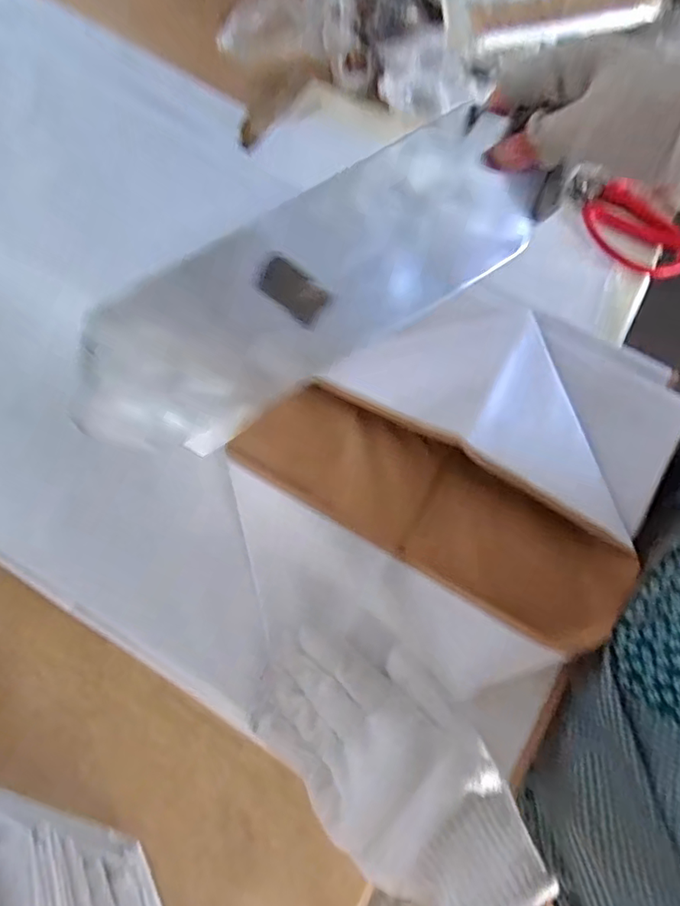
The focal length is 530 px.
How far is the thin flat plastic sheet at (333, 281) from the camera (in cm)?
32.5
